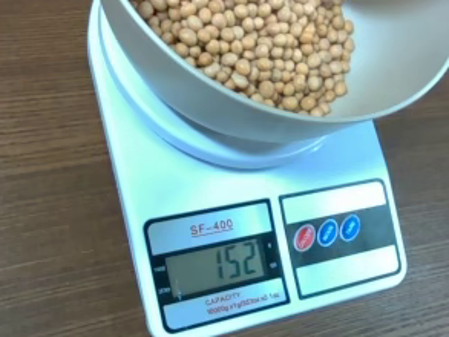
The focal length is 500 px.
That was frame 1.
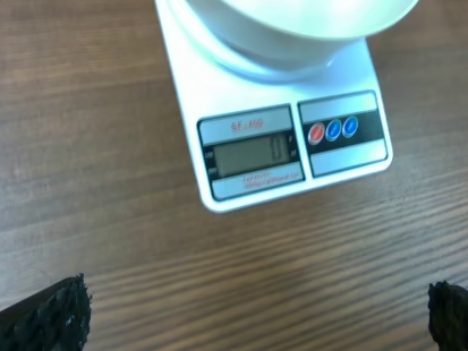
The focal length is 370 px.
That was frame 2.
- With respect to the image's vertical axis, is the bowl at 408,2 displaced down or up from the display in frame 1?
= up
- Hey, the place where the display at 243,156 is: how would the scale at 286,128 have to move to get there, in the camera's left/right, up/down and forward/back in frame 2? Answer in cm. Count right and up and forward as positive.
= [-2.9, -2.0, -1.1]
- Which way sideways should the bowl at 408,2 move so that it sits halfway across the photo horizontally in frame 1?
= left
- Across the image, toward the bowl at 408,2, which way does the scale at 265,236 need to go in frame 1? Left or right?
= right
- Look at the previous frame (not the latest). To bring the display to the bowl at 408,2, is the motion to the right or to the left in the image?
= right
